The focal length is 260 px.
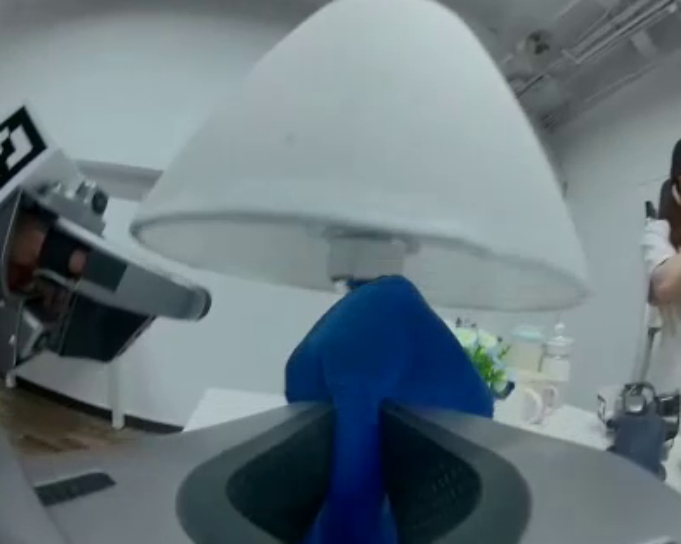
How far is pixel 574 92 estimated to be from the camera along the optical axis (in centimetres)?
162.5

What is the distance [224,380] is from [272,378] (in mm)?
286

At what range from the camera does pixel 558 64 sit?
57.21 inches

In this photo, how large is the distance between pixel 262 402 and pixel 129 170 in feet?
5.37

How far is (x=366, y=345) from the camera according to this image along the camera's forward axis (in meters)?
0.10

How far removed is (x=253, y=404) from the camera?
1.346ft

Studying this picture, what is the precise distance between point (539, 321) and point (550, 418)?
6.203 feet

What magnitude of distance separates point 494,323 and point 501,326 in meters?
0.07

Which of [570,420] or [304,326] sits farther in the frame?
[304,326]

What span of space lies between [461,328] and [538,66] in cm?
260.8

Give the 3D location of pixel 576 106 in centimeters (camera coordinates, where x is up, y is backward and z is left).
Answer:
(159.6, -169.8, -220.1)

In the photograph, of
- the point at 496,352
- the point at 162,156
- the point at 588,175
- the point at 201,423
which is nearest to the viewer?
the point at 201,423

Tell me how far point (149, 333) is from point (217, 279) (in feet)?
1.70

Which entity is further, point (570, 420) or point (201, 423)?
point (570, 420)

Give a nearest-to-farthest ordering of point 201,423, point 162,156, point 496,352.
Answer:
point 201,423 → point 496,352 → point 162,156

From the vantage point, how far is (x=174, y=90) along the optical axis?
1328 mm

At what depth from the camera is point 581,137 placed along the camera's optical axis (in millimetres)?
1744

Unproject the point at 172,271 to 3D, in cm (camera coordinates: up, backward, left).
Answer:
(0.8, -138.9, 97.4)

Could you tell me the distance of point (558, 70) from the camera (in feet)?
4.93

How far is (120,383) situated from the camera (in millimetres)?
1245

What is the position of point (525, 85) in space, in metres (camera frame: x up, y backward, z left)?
(1.699, -1.753, -1.640)

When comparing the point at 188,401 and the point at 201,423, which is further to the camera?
the point at 188,401

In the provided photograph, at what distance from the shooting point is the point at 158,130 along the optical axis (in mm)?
1299
